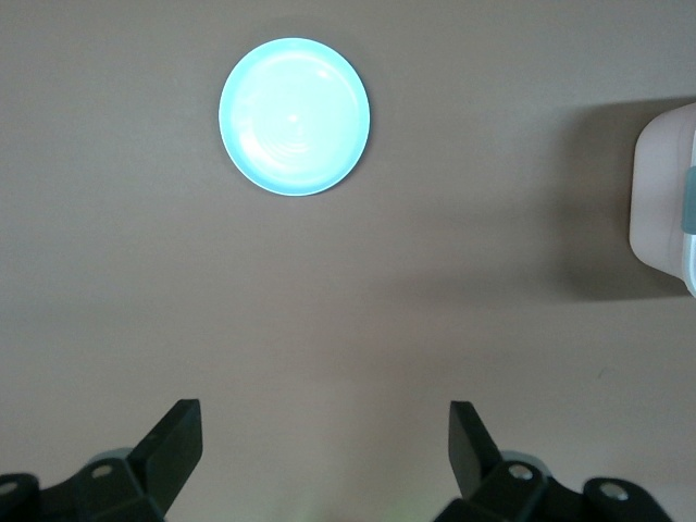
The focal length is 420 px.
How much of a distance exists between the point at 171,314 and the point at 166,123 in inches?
10.10

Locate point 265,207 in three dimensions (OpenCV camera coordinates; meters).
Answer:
(-0.113, -0.077, 0.555)

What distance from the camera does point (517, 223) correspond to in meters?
0.554

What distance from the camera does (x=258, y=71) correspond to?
0.514 m

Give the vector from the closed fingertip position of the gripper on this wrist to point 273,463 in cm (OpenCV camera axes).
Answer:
(-10.8, 23.8, 47.0)

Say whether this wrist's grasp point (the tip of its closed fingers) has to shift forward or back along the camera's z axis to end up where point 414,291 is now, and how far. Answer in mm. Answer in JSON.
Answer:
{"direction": "forward", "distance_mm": 411}

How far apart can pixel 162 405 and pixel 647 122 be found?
76.2 centimetres

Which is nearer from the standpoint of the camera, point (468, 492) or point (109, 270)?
point (468, 492)

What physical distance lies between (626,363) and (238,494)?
0.607m

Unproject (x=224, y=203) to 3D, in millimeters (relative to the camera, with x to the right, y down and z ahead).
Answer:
(-167, -81, 555)

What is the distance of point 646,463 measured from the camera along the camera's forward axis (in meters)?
0.625

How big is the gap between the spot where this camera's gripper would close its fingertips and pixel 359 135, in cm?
42.3

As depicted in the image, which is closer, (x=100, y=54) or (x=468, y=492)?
(x=468, y=492)

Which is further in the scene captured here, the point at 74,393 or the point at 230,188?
the point at 74,393

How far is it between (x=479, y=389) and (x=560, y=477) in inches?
7.76

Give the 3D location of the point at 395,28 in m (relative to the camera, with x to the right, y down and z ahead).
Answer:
(0.053, -0.288, 0.509)

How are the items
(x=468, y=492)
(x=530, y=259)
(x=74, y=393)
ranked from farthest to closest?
(x=74, y=393) > (x=530, y=259) > (x=468, y=492)

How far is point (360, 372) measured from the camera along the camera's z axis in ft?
1.971

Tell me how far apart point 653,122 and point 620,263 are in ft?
0.591

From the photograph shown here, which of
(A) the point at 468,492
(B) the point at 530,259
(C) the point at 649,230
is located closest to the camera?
(A) the point at 468,492

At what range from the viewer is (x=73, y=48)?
20.40 inches

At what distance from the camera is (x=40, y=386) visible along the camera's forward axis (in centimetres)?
61.3

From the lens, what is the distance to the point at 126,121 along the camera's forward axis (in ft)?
1.755

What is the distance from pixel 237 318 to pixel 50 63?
1.301 ft

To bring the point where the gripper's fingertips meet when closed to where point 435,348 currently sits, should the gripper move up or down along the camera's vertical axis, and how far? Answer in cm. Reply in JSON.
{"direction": "down", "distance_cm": 5.4}

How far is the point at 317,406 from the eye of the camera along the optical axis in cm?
61.3

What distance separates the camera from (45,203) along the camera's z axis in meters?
0.558
